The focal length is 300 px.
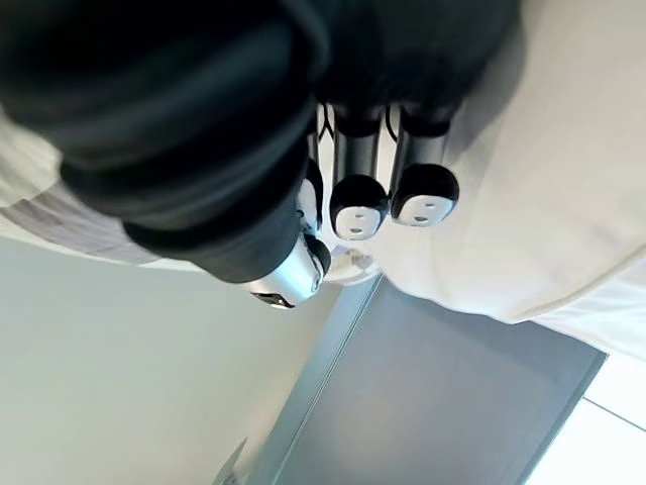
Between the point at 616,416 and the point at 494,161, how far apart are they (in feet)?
5.279

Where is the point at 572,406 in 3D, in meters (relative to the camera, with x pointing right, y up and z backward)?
(0.995, -0.587, -1.167)

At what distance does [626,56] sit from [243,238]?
5.29 inches

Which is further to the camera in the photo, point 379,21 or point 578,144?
point 578,144

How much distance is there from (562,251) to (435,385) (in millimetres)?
1346

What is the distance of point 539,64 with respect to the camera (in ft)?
0.358

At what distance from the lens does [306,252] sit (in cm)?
13.4

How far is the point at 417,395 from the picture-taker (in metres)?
1.334

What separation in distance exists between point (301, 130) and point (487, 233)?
0.147 m

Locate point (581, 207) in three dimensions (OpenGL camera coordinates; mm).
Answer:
(120, 21, -136)

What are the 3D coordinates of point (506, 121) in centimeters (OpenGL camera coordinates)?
(8.2, 5.7, -13.1)

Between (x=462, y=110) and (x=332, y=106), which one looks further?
(x=462, y=110)

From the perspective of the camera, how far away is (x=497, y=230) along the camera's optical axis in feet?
0.557

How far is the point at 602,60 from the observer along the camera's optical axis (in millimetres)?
99

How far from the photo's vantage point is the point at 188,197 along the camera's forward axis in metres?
0.062

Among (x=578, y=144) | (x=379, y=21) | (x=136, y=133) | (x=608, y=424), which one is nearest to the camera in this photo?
(x=136, y=133)

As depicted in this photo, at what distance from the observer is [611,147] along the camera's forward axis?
11.7 cm

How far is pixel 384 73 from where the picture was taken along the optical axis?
80 millimetres

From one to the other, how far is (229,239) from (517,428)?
1.592 m

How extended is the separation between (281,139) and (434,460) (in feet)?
5.348

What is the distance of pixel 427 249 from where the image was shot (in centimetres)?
21.6

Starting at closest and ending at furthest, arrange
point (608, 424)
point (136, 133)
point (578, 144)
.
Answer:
point (136, 133)
point (578, 144)
point (608, 424)
